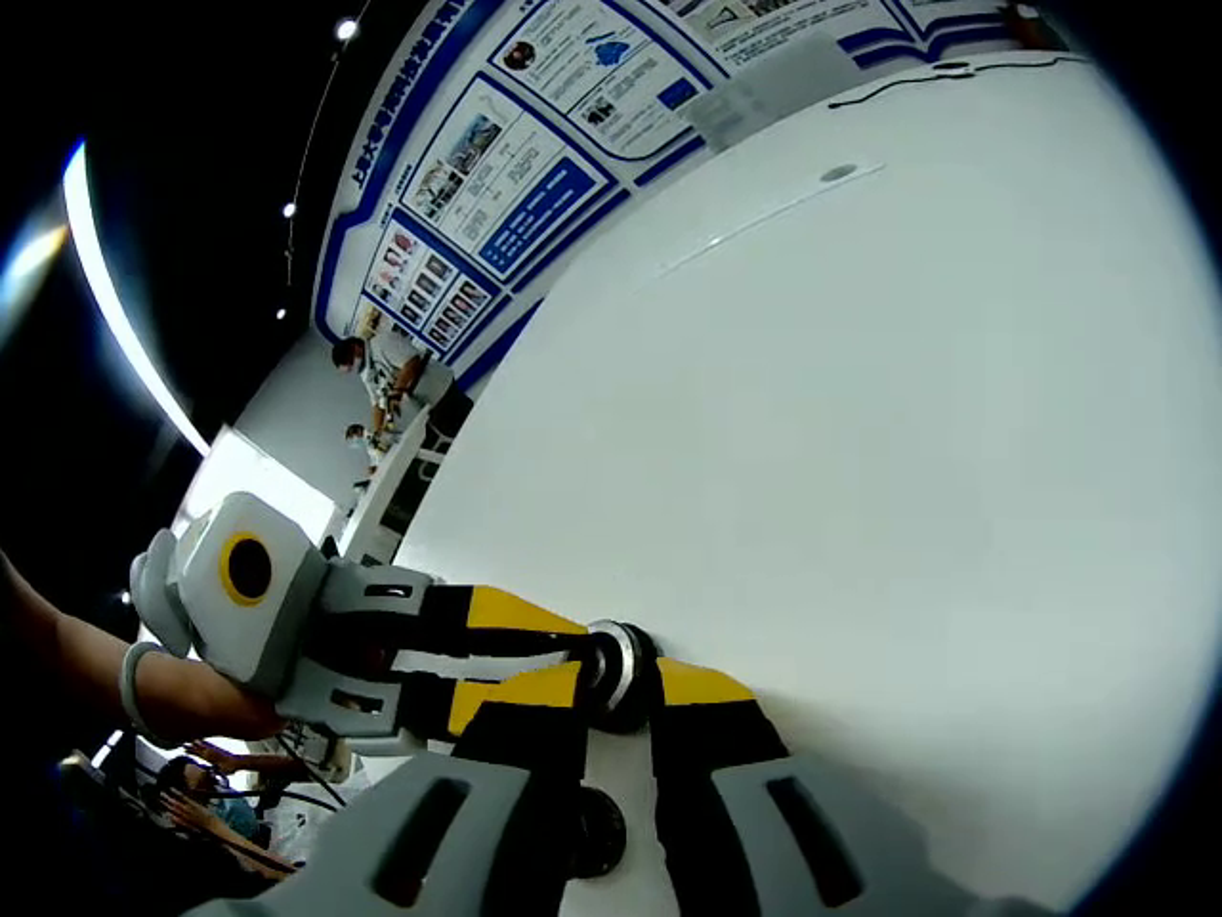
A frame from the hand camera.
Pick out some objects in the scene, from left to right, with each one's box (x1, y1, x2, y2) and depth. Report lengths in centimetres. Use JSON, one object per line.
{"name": "blue white poster", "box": [363, 220, 491, 353], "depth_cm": 268.5}
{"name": "blue white poster", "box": [401, 78, 607, 279], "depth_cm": 184.4}

